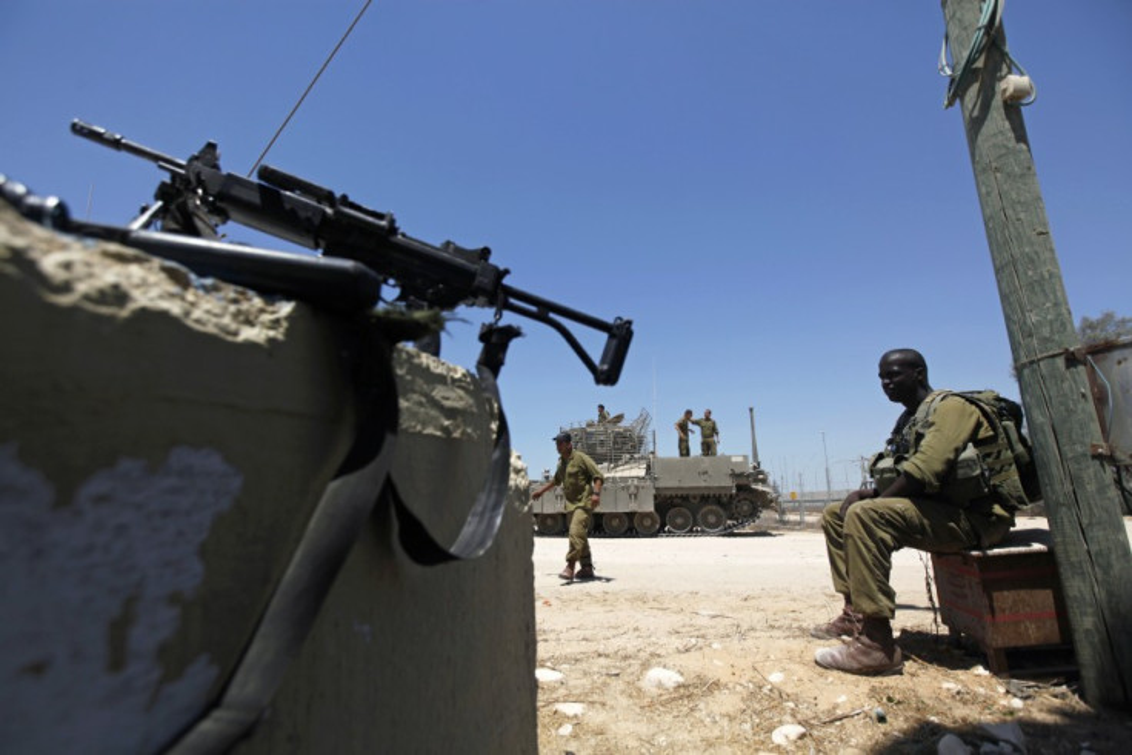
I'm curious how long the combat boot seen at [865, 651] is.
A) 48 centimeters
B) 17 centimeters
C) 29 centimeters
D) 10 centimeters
C

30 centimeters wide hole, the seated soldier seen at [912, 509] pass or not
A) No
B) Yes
A

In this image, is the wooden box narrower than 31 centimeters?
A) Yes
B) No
B

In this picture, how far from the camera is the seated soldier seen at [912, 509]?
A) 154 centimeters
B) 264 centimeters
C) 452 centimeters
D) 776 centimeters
B

